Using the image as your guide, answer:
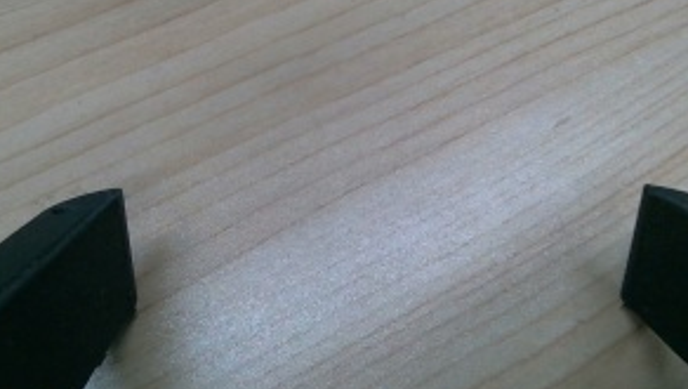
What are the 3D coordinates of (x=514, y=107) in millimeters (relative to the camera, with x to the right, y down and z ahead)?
(51, -26, 155)

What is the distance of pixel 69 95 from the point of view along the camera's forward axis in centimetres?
15.3

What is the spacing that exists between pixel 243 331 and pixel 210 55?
0.087m

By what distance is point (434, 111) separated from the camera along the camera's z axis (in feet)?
0.503

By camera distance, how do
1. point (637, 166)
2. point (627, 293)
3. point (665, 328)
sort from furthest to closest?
point (637, 166) → point (627, 293) → point (665, 328)

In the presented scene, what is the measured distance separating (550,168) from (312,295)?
76 mm

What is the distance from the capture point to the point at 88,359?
8.0 cm

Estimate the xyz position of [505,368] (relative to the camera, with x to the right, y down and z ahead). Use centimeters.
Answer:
(3.8, 4.1, 12.3)

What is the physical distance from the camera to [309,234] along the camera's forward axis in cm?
13.6

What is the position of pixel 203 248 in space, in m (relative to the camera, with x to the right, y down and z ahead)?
(-0.037, 0.014, 0.134)

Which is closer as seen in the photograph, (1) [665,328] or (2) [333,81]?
(1) [665,328]

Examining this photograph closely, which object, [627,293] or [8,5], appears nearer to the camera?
[627,293]

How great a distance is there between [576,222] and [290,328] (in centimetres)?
8.0

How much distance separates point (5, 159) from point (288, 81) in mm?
86

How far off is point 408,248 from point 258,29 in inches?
3.44

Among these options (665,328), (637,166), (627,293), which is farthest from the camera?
(637,166)

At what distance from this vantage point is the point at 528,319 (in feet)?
0.421

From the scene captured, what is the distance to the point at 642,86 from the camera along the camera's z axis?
0.522ft

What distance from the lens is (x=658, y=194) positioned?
9.1 cm

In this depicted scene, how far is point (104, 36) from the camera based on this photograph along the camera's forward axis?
163mm

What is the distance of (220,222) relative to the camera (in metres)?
0.137

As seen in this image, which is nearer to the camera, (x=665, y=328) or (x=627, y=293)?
(x=665, y=328)

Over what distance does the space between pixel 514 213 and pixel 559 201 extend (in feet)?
0.043
